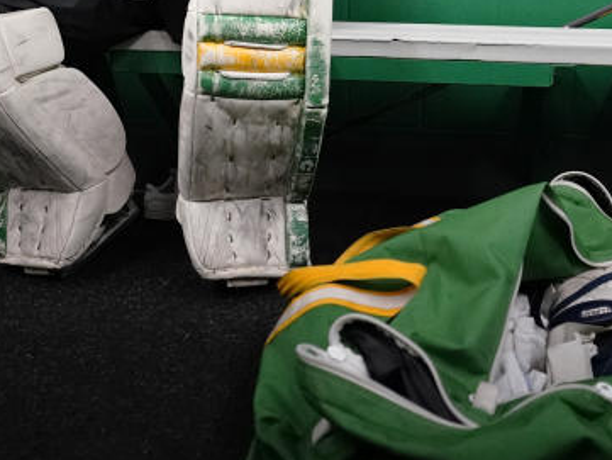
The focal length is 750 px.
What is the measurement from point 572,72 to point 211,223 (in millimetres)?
1128

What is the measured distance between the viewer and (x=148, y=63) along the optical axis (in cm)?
166

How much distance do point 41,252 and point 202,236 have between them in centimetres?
34

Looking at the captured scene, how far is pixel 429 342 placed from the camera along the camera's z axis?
99 centimetres

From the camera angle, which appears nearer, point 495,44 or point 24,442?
point 24,442

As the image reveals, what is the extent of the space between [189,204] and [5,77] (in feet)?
1.33

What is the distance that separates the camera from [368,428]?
0.80 meters

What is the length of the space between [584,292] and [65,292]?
1.00m

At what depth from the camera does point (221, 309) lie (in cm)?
150

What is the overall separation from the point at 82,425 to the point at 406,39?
38.0 inches

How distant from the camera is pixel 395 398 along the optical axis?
2.75 feet

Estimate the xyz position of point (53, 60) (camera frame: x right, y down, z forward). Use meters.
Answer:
(-0.49, -0.34, 1.50)

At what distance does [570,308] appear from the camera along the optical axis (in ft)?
3.76

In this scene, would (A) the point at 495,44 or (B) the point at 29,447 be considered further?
(A) the point at 495,44

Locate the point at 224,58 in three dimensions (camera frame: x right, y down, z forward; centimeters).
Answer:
(-14, -31, 132)

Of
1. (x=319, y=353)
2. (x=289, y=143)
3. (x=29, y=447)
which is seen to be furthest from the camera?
(x=289, y=143)

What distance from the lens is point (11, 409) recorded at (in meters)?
1.21

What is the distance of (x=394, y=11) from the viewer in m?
2.02

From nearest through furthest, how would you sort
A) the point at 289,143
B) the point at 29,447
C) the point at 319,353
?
the point at 319,353 < the point at 29,447 < the point at 289,143

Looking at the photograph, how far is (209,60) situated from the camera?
132cm

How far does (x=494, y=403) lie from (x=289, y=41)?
70cm

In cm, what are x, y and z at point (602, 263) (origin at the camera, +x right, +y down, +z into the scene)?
(48, 5, 119)

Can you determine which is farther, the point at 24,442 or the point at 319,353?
the point at 24,442
